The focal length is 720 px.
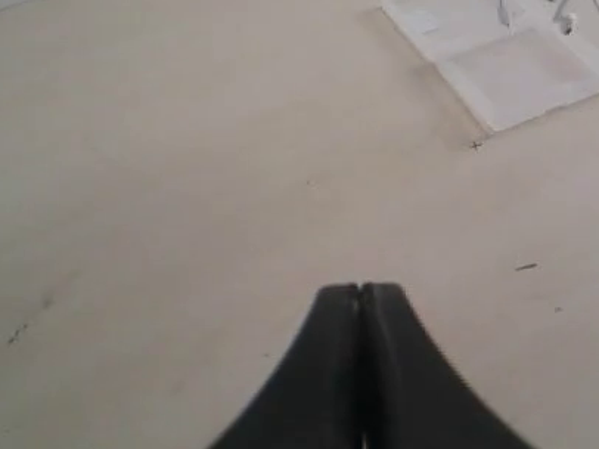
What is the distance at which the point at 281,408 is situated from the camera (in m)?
0.08

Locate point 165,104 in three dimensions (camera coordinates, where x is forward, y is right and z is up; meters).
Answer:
(0.573, -0.105, 0.095)

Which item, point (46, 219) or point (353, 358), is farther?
point (46, 219)

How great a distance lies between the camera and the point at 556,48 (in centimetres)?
56.2

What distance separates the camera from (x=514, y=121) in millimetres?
516

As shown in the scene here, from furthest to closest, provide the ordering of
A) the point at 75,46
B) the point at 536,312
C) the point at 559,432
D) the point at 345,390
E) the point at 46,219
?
the point at 75,46 > the point at 46,219 > the point at 536,312 > the point at 559,432 > the point at 345,390

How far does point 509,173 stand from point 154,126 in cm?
26.6

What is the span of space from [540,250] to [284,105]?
0.22 metres

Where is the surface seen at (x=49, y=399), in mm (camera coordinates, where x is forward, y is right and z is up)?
(427, -136, -94)

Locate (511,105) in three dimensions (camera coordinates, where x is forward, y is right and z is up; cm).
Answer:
(52.7, 15.8, 8.8)

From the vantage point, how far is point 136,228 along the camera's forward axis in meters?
0.50

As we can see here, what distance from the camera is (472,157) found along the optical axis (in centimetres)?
50.0

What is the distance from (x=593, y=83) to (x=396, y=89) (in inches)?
5.91

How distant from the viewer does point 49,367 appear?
0.44 metres

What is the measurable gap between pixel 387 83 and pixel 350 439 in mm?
499

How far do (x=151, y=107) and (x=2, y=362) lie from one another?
0.22 meters

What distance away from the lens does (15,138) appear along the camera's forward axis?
567mm

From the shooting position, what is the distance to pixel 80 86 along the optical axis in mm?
598

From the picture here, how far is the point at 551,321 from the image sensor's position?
16.36 inches

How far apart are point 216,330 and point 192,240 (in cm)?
7.1

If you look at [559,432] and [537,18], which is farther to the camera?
[537,18]

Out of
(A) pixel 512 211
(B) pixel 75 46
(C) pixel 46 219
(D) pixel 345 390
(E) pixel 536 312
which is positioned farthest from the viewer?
(B) pixel 75 46

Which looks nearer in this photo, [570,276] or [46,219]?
[570,276]
